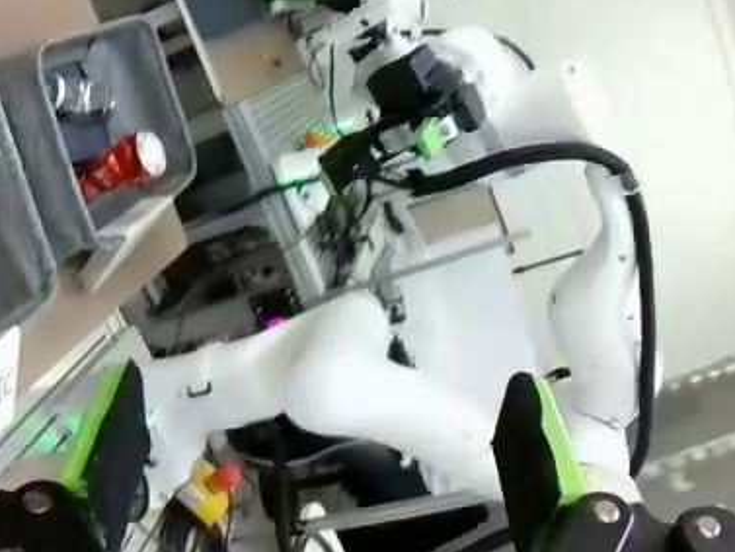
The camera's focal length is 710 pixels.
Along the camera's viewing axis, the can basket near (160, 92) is 0.9 m out.
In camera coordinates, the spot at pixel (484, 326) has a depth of 1.9 m.
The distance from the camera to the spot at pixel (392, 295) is 2.0 m.
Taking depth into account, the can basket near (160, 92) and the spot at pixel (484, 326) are 1.2 m apart.
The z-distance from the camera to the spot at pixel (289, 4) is 1.8 m.
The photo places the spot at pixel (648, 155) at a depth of 3.2 m.
